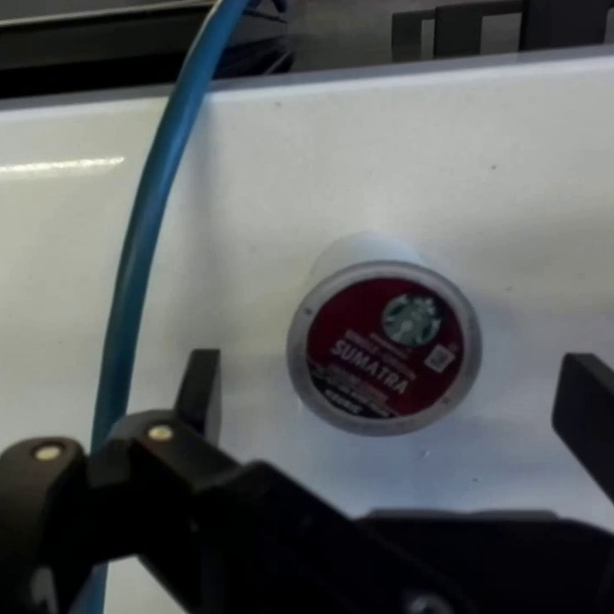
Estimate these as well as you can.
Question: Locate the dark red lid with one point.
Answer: (386, 349)

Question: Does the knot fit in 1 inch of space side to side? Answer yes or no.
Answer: No knot in this image

